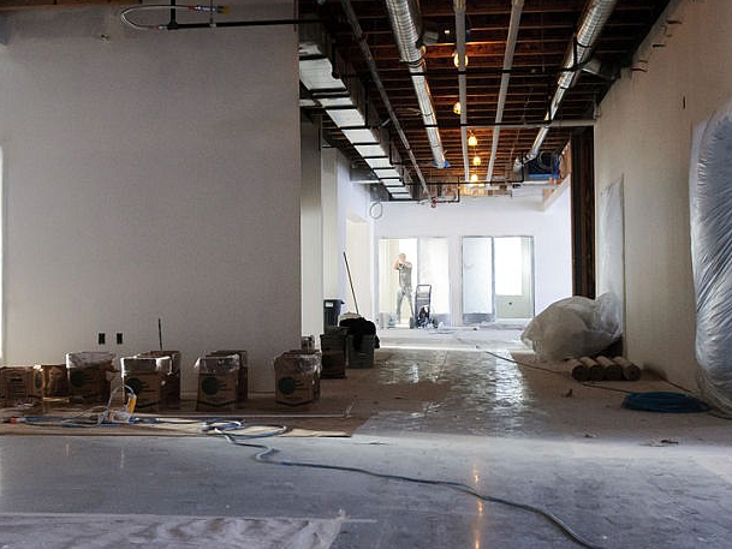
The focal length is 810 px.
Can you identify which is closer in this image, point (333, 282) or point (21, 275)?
point (21, 275)

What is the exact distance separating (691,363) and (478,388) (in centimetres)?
180

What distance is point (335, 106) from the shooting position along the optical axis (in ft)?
30.1

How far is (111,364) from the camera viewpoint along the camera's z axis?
6.91 m

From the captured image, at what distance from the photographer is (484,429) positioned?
5.26 meters

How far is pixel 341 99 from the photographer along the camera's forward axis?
8.97m

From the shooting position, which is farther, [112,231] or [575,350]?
[575,350]

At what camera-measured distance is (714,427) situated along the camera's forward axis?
5314 mm

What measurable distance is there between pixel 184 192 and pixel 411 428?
3.27 m

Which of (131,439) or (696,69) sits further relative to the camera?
(696,69)

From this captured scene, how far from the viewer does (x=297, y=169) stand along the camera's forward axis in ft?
23.4

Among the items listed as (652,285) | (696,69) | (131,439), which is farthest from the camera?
(652,285)

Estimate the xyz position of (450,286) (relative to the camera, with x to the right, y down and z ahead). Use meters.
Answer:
(1.98, 0.28, 19.12)

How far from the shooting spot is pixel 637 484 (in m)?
3.76

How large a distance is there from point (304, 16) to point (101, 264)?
304 centimetres

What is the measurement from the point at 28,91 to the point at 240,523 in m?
5.83

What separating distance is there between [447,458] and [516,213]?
14951 millimetres

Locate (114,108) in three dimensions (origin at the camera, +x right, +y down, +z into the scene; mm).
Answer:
(-2317, -1530, 7408)

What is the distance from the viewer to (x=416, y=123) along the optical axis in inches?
474

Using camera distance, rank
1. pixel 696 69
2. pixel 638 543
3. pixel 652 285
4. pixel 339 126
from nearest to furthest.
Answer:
pixel 638 543, pixel 696 69, pixel 652 285, pixel 339 126

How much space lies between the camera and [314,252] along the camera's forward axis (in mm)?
11172

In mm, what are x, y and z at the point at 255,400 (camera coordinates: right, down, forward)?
(-916, 1045, 6694)

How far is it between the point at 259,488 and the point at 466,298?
16.2m
